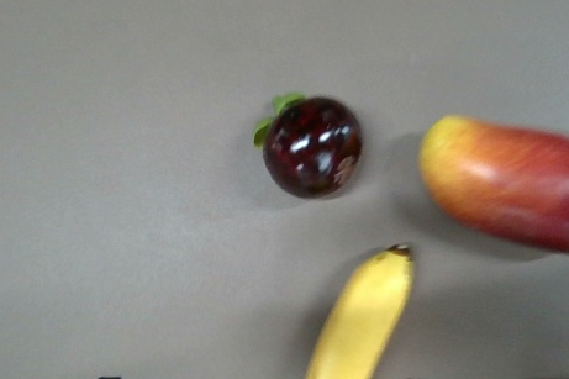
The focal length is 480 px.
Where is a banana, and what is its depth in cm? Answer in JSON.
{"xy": [362, 320], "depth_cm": 28.2}
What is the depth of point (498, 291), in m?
0.311
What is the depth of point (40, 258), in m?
0.336
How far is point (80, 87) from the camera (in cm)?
33.5
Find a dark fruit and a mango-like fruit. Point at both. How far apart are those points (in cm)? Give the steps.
Dark fruit: pixel (312, 138), depth ~ 27.4 cm
Mango-like fruit: pixel (527, 187), depth ~ 25.8 cm
Difference in the image plane ~ 11.9 cm
Depth difference = 27.4 - 25.8 = 1.6 cm
Distance = sqrt(difference in the image plane**2 + depth difference**2) = sqrt(11.9**2 + 1.6**2) = 12.0 cm
